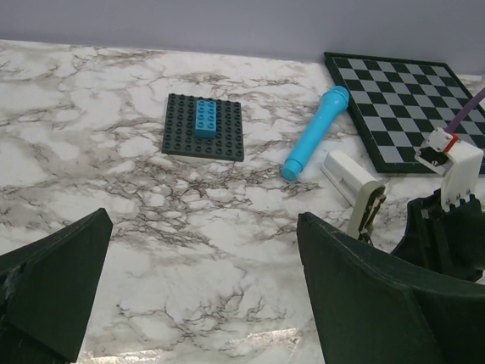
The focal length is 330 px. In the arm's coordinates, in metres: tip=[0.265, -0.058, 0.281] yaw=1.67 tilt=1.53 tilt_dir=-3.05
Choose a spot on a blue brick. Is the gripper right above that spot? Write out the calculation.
Blue brick: at (207, 108)
Where the gripper would land: (168, 343)
Gap right in the image ≈ 0.033 m
Gap up in the image ≈ 0.340 m
Image right, in the arm's axes = (cos(yaw), sin(yaw)) = (cos(1.67), sin(1.67)) = (-0.099, 0.995)
Image up, in the arm's axes = (-sin(yaw), cos(yaw)) = (-0.995, -0.099)
Move = gap right × image right + gap up × image up = 0.033 × (-0.099, 0.995) + 0.340 × (-0.995, -0.099) = (-0.342, -0.001) m
Target = tip + move = (0.265, -0.058) + (-0.342, -0.001) = (-0.077, -0.059) m
Distance to move = √((-0.342)² + (-0.001)²) = 0.342 m
Lined up (within 0.02 m)? 0.342 ≥ 0.02, so no
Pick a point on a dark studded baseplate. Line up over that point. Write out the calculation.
Dark studded baseplate: at (181, 142)
Where the gripper would land: (168, 343)
Gap right in the image ≈ -0.004 m
Gap up in the image ≈ 0.282 m
Image right, in the arm's axes = (cos(yaw), sin(yaw)) = (cos(1.67), sin(1.67)) = (-0.099, 0.995)
Image up, in the arm's axes = (-sin(yaw), cos(yaw)) = (-0.995, -0.099)
Move = gap right × image right + gap up × image up = -0.004 × (-0.099, 0.995) + 0.282 × (-0.995, -0.099) = (-0.280, -0.032) m
Target = tip + move = (0.265, -0.058) + (-0.280, -0.032) = (-0.015, -0.090) m
Distance to move = √((-0.280)² + (-0.032)²) = 0.282 m
Already lined up (within 0.02 m)? 0.282 ≥ 0.02, so no
